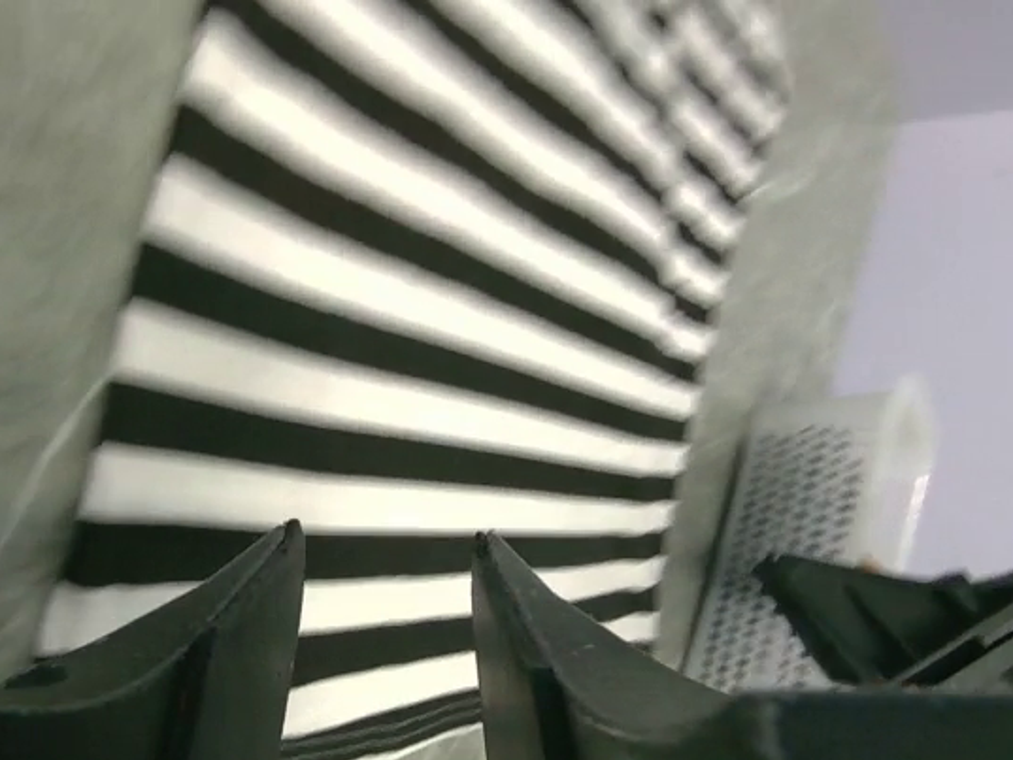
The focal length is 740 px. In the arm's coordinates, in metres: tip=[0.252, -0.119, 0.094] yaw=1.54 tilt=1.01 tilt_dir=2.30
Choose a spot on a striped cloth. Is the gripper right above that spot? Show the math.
Striped cloth: at (442, 231)
Where the gripper would land: (149, 462)
Offset right in the picture ~ 0.125 m
Offset up in the picture ~ 0.067 m
Picture right, in the arm's axes = (cos(yaw), sin(yaw)) = (cos(1.54), sin(1.54)) = (0.031, 1.000)
Picture up, in the arm's axes = (-sin(yaw), cos(yaw)) = (-1.000, 0.031)
Move = offset right * picture right + offset up * picture up = 0.125 * (0.031, 1.000) + 0.067 * (-1.000, 0.031) = (-0.063, 0.127) m
New position = tip + move = (0.252, -0.119) + (-0.063, 0.127) = (0.189, 0.008) m
Distance to move = sqrt((-0.063)**2 + 0.127**2) = 0.142 m
Lined up (within 0.02 m)? 0.142 >= 0.02, so no
